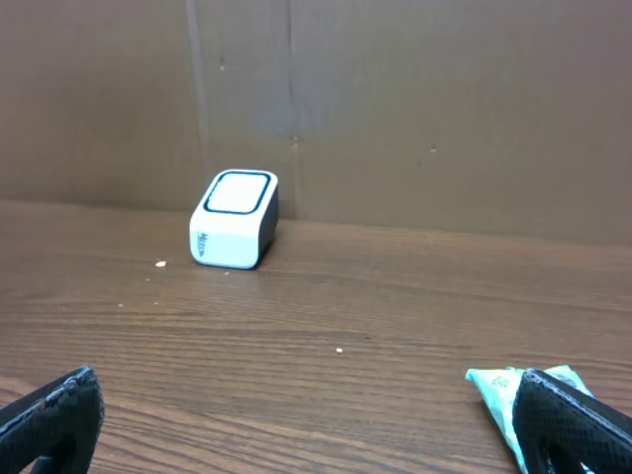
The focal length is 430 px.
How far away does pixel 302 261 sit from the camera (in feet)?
1.77

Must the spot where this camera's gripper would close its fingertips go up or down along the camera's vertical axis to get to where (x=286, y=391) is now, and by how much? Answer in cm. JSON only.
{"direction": "down", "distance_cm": 9.0}

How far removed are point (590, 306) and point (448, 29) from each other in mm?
350

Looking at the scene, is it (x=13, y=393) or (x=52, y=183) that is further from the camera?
(x=52, y=183)

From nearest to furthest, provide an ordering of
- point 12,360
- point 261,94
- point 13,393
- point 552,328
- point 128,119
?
point 13,393 → point 12,360 → point 552,328 → point 261,94 → point 128,119

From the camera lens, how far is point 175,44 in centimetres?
59.1

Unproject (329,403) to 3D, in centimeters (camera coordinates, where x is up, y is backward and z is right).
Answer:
(-12.9, -33.1, 1.1)

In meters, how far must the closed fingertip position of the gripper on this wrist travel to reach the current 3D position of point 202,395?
0.28

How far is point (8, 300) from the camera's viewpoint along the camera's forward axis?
462 millimetres

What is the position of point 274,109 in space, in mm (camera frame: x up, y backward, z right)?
(179, -599, -58)

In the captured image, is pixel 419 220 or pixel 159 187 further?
pixel 159 187

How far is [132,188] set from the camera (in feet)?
2.32

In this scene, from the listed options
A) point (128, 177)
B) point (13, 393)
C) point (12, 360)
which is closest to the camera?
point (13, 393)

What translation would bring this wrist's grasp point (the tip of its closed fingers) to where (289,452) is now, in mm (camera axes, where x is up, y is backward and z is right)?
(-114, -198, -16)

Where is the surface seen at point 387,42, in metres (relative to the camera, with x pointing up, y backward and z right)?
(0.242, -0.532, 0.089)

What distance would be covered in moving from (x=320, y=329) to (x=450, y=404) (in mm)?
137

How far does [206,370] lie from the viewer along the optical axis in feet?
1.20

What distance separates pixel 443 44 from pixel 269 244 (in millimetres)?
334

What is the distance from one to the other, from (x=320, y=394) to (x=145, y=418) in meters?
0.14

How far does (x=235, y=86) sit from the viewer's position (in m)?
0.60

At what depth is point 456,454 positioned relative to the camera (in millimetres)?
291

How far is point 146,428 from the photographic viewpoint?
31.0cm

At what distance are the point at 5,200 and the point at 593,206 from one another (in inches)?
37.06

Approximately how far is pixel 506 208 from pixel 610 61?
0.20m

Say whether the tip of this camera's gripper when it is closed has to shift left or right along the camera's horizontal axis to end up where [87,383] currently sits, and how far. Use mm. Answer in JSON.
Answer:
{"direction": "left", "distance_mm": 46}

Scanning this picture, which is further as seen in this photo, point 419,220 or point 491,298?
point 419,220

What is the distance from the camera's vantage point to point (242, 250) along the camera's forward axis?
510 mm
